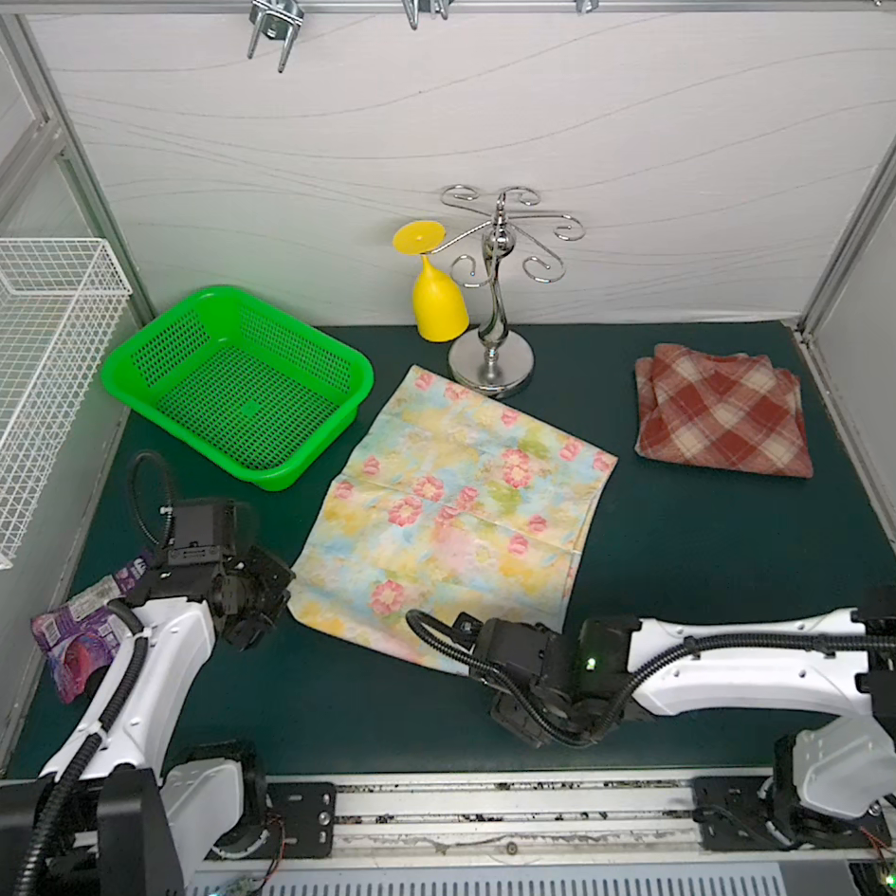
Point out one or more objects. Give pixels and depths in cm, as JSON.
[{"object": "red plaid skirt", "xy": [724, 410], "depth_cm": 109.6}, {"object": "white vent strip", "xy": [278, 890], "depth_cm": 71.3}, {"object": "yellow plastic goblet", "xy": [440, 307], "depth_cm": 104.1}, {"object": "green plastic basket", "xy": [243, 380], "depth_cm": 115.2}, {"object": "chrome cup holder stand", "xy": [496, 357], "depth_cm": 116.9}]
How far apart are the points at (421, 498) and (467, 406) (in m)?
0.19
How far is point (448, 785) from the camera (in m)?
0.79
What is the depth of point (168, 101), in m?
0.94
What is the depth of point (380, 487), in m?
1.02
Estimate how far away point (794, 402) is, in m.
1.11
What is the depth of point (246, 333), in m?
1.19
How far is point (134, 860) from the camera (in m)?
0.40
